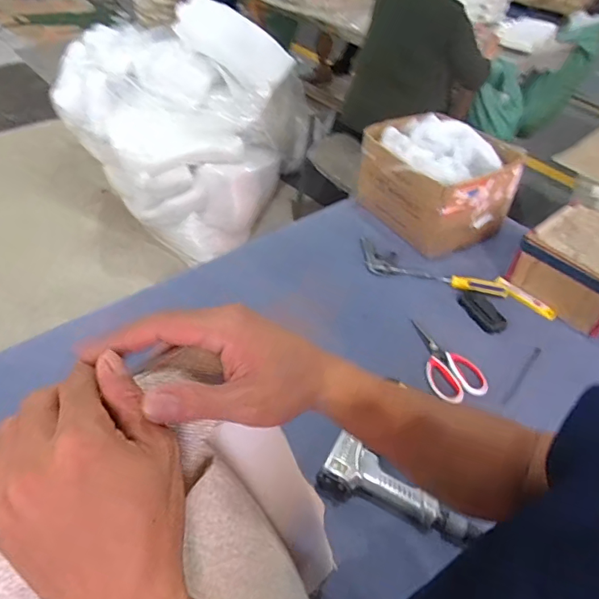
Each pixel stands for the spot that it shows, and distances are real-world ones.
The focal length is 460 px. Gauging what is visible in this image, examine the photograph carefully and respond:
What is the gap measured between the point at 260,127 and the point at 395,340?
58.50 inches

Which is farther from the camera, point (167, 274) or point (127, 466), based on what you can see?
point (167, 274)

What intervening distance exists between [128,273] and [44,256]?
372 mm

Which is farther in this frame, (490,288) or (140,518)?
(490,288)

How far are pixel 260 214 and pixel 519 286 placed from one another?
160.2 centimetres

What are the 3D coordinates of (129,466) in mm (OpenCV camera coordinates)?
(-81, 80, 222)

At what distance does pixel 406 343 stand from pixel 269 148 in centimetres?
157.1

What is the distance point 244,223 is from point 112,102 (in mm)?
740

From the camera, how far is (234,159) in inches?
79.56

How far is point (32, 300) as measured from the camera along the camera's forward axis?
1938mm

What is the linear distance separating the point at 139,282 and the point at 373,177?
1345 mm

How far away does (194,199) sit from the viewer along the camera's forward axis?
6.582ft

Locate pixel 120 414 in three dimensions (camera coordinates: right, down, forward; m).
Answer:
(-0.094, 0.060, 0.245)

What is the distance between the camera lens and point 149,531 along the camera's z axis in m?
0.22

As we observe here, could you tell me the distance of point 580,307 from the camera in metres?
0.92

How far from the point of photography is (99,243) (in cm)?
219.1

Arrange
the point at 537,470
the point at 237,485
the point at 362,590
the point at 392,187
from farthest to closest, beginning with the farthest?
the point at 392,187 > the point at 362,590 > the point at 537,470 > the point at 237,485

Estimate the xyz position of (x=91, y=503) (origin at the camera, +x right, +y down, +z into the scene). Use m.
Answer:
(-0.093, 0.091, 0.209)

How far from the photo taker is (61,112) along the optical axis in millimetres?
2043

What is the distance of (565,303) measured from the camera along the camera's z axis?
3.055 ft

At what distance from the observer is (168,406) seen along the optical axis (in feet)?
0.81

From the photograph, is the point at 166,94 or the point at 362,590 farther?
the point at 166,94

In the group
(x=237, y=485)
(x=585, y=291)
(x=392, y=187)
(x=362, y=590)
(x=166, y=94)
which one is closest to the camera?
(x=237, y=485)
